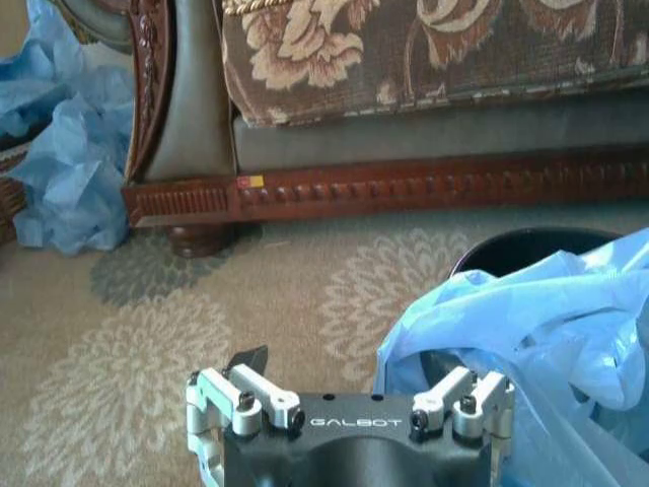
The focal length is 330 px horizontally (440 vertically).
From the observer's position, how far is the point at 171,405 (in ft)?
1.681

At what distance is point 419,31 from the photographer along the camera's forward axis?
523mm

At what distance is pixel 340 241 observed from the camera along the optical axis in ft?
2.663

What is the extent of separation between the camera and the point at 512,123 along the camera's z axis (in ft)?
2.137

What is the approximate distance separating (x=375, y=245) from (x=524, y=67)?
39.3 cm

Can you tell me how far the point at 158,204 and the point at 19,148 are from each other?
1.861 ft

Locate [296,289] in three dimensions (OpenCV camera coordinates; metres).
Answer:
(-0.068, 0.067, 0.692)

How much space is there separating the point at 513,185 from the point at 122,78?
1.252 meters

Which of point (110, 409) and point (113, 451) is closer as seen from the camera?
point (113, 451)

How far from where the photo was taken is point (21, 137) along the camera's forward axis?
3.112ft

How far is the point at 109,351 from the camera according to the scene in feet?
1.983

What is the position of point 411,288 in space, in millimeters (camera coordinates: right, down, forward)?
(165, 63, 666)

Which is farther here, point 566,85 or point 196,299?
point 196,299

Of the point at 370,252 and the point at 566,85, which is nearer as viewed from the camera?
the point at 566,85

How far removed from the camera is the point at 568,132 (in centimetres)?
65.5

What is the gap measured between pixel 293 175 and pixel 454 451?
62.2 cm

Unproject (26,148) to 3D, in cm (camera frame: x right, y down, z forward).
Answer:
(-87.3, -21.3, 94.9)

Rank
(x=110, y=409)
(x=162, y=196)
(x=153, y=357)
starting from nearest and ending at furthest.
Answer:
(x=110, y=409)
(x=153, y=357)
(x=162, y=196)

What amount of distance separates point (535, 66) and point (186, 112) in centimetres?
63.1

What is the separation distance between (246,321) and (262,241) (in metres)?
0.239

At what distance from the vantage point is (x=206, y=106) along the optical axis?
64.8cm

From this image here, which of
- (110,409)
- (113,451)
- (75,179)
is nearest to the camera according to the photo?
(113,451)

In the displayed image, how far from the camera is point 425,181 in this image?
691 mm
